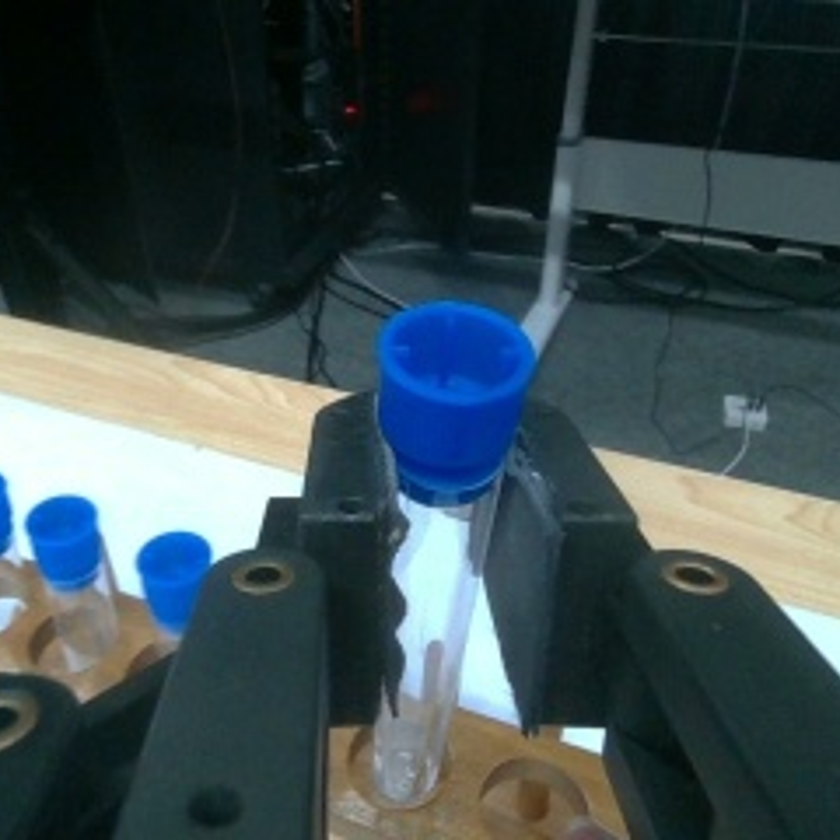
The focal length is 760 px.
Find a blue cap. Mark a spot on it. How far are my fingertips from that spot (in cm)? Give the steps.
Where the fingertips would meet: pixel (419, 463), depth ≈ 11.2 cm
Blue cap: pixel (456, 351), depth ≈ 7.0 cm
Forward = object depth − fingertip depth = 7.0 − 11.2 = -4.2 cm
Right of the fingertips ≈ 0.0 cm
Down from the fingertips ≈ -1.3 cm
Straight-line distance = √(forward² + right² + down²) = √((-4.2)² + 0.0² + (-1.3)²) = 4.4 cm
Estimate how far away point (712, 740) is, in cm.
5.3
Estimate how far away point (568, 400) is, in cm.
147.1
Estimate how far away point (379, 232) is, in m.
2.13
